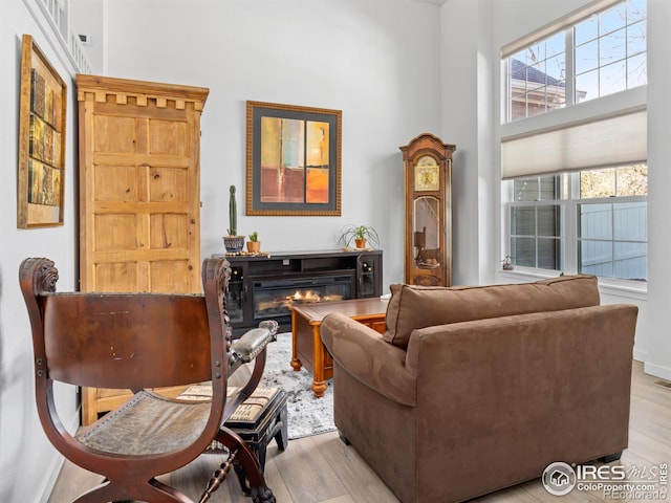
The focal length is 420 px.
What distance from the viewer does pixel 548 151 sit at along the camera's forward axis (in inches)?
177

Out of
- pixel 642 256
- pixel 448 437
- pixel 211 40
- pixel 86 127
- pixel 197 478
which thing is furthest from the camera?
pixel 211 40

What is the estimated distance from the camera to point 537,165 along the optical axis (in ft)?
15.2

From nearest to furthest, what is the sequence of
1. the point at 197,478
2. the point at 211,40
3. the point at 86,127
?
the point at 197,478
the point at 86,127
the point at 211,40

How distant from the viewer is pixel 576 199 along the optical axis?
4.34 meters

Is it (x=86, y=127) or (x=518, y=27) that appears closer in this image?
(x=86, y=127)

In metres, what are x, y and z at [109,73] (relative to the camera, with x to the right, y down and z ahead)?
(-2.28, -1.79, 4.26)

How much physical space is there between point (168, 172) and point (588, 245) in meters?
3.95

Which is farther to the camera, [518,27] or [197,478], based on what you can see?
[518,27]

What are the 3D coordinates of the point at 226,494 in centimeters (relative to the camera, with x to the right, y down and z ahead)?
(-47, 105, 183)

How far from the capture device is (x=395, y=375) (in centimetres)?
159

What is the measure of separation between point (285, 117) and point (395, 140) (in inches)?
60.1

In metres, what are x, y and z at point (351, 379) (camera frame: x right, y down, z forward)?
(0.08, 0.62, 2.04)

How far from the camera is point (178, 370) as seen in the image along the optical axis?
116 centimetres

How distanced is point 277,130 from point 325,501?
13.3 ft

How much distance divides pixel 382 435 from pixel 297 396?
3.77 feet

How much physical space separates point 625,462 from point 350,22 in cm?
525

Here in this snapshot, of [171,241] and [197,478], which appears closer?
[197,478]

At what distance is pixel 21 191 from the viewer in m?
1.47

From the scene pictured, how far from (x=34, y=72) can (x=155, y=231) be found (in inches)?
44.9

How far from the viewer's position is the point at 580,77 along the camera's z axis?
426cm

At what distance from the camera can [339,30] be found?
5.26 metres

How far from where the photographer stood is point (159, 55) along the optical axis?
4.46m
